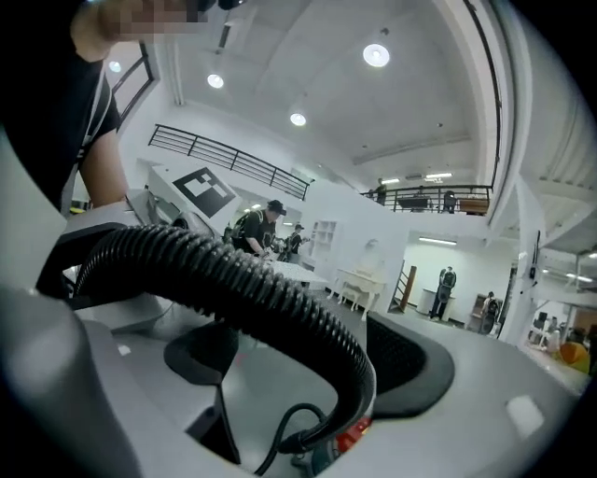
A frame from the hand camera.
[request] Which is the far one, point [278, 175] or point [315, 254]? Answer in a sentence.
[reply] The more distant is point [278, 175].
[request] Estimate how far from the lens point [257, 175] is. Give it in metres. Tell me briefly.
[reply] Estimated at 4.60m.
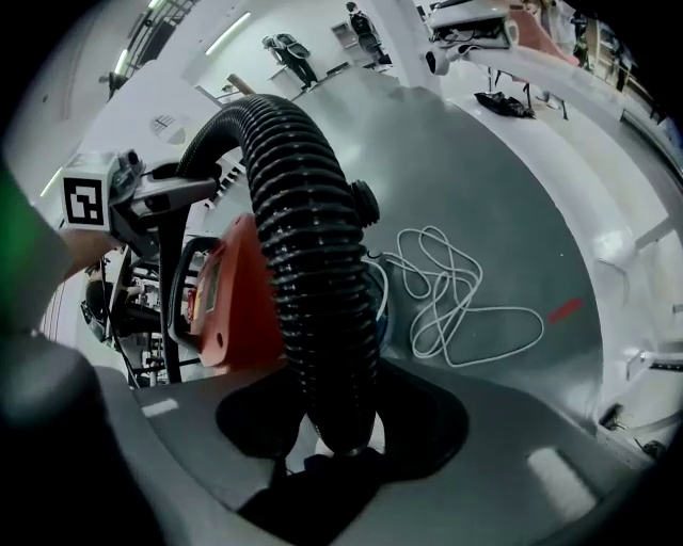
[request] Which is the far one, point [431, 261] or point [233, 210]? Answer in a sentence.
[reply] The more distant is point [233, 210].
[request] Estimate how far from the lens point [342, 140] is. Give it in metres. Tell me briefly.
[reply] Estimated at 0.87m.
